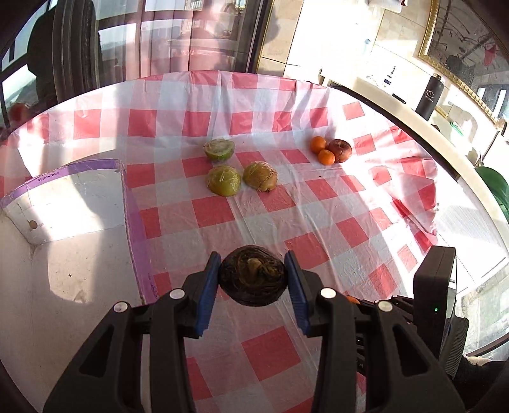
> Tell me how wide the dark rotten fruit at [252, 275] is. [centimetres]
3.9 centimetres
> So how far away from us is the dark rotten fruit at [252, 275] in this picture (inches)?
4.1 inches
